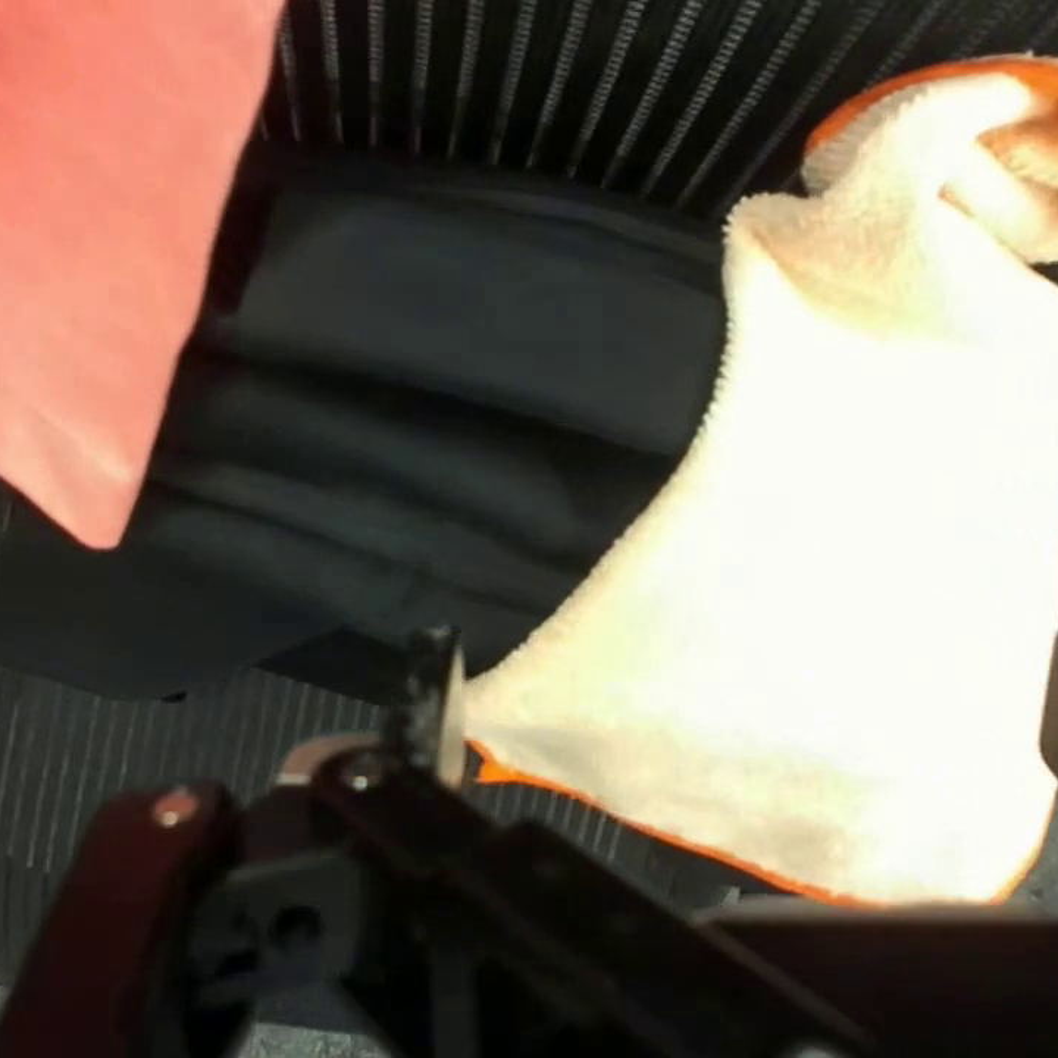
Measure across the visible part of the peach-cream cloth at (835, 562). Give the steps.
Physical span ≈ 18.0 cm
Edge pixels: (718, 855), (1039, 57)
Span in pixels = √((1039 − 718)² + (855 − 57)²) = 860 px
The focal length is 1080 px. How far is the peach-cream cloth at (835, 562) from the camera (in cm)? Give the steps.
Depth = focal length × physical span / span in pixels = 1080 × 18.0 / 860 = 22.6 cm
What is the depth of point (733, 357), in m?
0.189
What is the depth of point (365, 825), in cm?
10.6
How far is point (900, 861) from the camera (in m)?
0.243
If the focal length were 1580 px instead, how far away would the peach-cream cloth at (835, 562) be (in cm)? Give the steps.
Depth = focal length × physical span / span in pixels = 1580 × 18.0 / 860 = 33.1 cm
